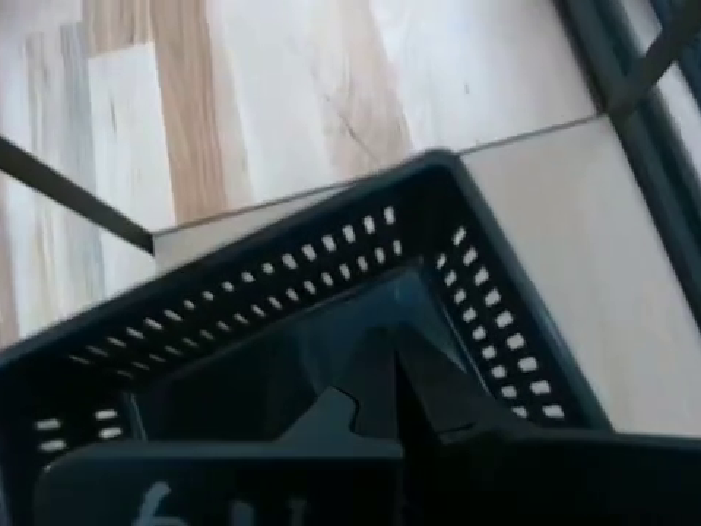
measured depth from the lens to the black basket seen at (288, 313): 19.0 cm.
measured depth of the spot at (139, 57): 28.3 cm.
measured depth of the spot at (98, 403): 16.8 cm.
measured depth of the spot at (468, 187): 13.5 cm.
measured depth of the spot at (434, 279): 18.7 cm.
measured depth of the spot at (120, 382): 17.5 cm.
